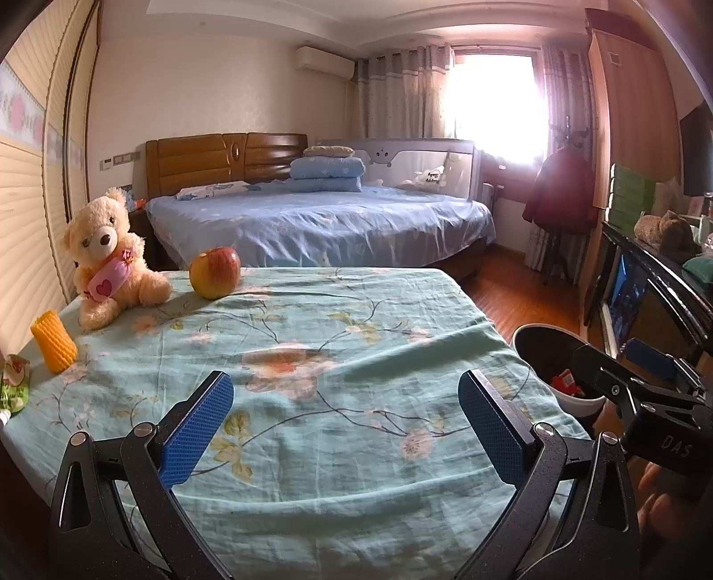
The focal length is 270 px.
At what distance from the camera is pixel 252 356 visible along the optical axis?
1.012 feet

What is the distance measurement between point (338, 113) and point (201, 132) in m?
1.799

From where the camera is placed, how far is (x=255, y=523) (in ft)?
0.442

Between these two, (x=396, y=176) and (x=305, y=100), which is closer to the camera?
(x=396, y=176)

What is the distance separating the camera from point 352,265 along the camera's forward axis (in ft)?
2.586

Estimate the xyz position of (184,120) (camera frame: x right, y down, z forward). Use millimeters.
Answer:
(-1457, -1588, 1839)

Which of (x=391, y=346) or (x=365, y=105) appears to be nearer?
(x=391, y=346)

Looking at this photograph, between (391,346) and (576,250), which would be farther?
(576,250)

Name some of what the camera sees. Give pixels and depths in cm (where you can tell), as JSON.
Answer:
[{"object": "teal flowered cloth", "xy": [312, 357], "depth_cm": 31.2}, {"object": "blue bed", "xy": [321, 223], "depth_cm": 75.1}, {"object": "yellow corn toy", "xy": [54, 341]}, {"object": "apple", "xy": [215, 272], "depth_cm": 40.6}, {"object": "dark cabinet", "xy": [646, 286]}, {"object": "teddy bear", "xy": [109, 263], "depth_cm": 31.6}]

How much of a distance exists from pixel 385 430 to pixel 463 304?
287 millimetres

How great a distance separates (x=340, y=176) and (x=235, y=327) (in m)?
1.716

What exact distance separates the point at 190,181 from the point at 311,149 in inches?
45.32

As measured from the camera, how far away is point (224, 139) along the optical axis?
7.049 ft

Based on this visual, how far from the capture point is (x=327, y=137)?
303.0 cm

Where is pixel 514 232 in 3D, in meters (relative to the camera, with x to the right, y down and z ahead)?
(1.694, -0.603, 2.301)

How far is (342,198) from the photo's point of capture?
1.465m

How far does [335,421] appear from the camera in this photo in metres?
0.229

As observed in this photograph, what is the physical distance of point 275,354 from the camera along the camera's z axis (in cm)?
31.2
